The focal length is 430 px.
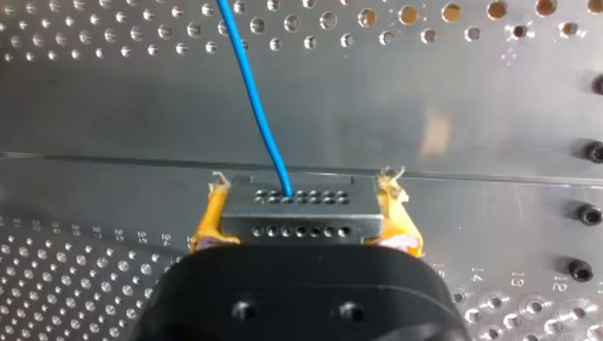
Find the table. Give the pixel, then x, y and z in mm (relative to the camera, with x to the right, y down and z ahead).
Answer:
(461, 121), at (82, -32, 222)

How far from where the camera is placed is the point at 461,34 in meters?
0.21

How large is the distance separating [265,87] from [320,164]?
5.6 centimetres

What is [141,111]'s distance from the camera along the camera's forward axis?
0.28 meters

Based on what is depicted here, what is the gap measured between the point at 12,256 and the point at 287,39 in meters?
0.30

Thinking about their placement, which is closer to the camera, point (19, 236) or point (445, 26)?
point (445, 26)

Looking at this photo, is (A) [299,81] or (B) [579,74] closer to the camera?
(B) [579,74]

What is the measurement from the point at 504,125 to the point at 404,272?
0.536 feet

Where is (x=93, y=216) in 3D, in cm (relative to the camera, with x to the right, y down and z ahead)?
(-15.7, 2.6, 32.2)

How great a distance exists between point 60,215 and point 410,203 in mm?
264

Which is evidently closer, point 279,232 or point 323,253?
point 323,253

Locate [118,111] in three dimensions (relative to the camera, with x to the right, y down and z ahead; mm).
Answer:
(-124, -48, 289)

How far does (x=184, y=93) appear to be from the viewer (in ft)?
0.89

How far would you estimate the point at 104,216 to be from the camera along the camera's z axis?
12.53 inches

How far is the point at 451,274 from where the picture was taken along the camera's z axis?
246 mm

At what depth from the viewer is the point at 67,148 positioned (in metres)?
0.31

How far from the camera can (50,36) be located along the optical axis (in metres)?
0.29

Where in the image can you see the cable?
(255, 100)

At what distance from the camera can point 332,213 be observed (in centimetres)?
11.0
